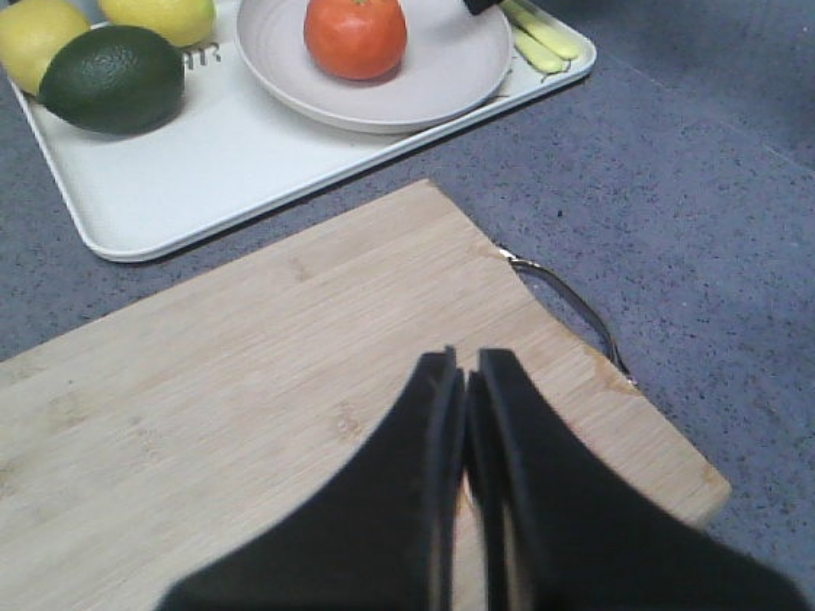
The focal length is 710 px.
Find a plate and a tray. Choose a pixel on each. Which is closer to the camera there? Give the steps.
Plate: at (456, 57), depth ≈ 55.6 cm
Tray: at (147, 195), depth ≈ 44.2 cm
Depths: 44.2 < 55.6
Closer to the camera: tray
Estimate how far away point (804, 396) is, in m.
0.347
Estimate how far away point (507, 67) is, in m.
0.526
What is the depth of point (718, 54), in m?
0.569
